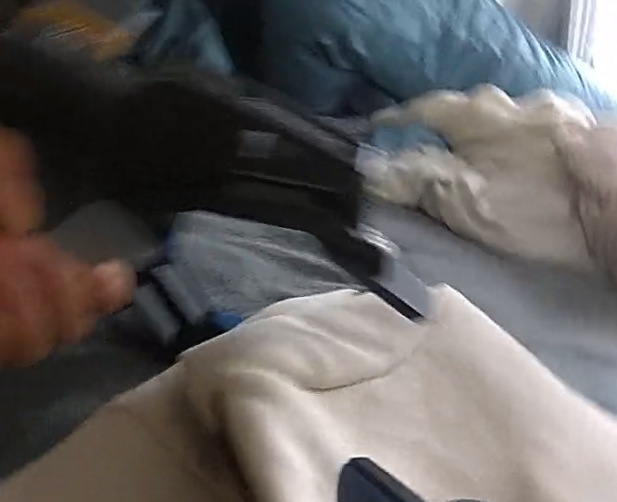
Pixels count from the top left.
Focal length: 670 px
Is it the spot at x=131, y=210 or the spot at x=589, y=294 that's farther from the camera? the spot at x=589, y=294
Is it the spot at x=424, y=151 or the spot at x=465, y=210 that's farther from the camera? the spot at x=424, y=151
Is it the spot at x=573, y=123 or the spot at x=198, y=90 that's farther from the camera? the spot at x=573, y=123
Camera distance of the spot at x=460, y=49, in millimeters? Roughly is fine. 1021 millimetres
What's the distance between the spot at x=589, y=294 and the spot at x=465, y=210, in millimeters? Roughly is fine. 150 millimetres
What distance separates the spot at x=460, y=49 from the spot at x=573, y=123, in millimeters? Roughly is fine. 289 millimetres
